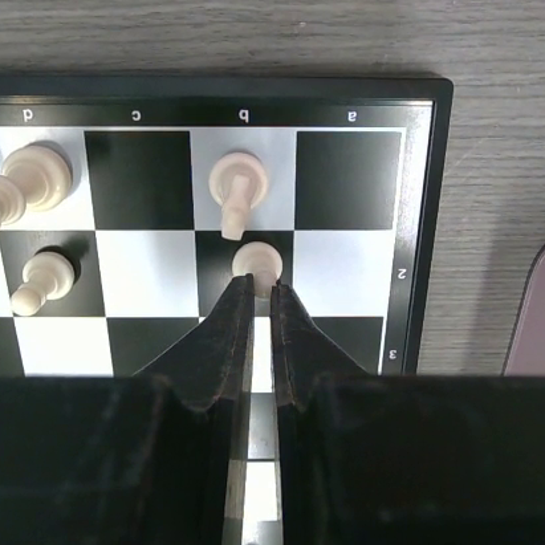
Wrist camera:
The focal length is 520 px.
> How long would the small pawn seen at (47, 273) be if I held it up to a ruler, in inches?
about 1 inch
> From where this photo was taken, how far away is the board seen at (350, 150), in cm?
about 16 centimetres
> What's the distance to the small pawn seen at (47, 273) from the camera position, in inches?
about 6 inches
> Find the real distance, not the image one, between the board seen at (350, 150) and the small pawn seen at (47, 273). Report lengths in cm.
about 10 centimetres
